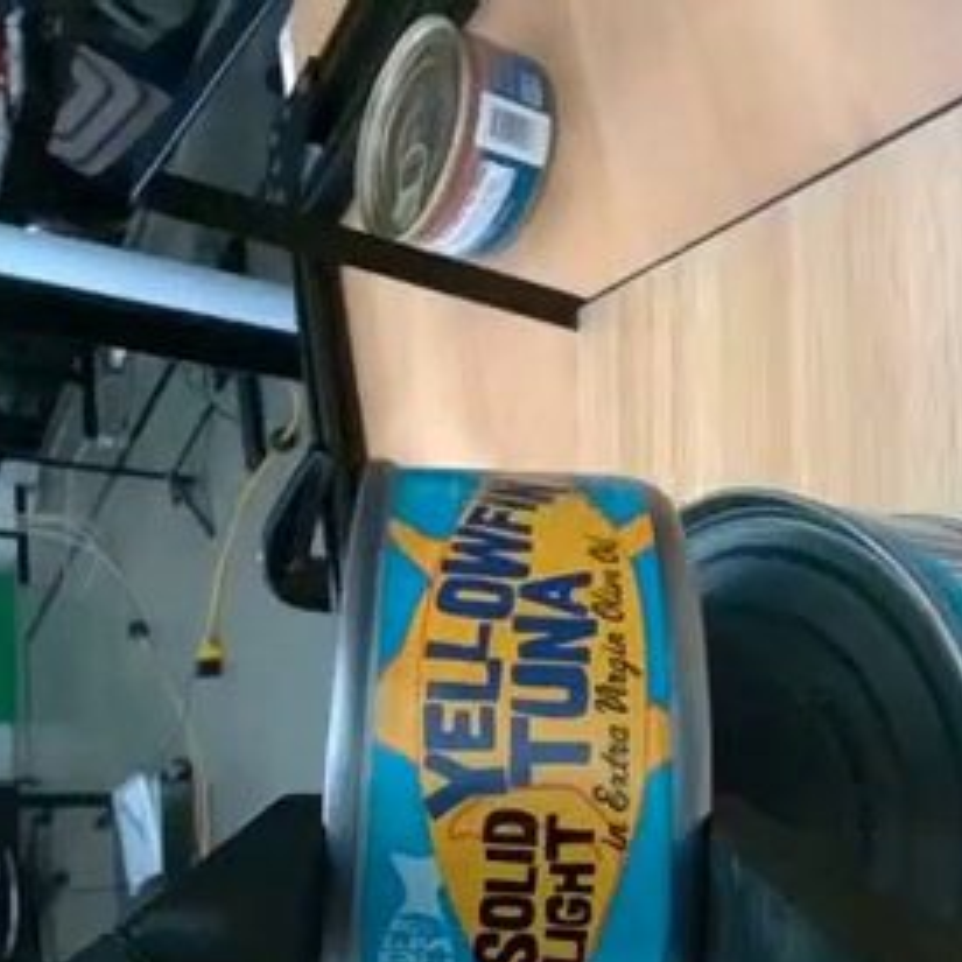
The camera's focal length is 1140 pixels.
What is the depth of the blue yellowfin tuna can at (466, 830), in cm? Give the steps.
True size ≈ 3.0 cm
Edge pixels: (328, 823), (699, 843)
Apparent size = √((699 − 328)² + (843 − 823)²) = 372 px
Distance = focal length × true size / apparent size = 1140 × 3.0 / 372 = 9.2 cm
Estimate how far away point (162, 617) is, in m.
3.343
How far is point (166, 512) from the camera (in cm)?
335.7
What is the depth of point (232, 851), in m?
0.086
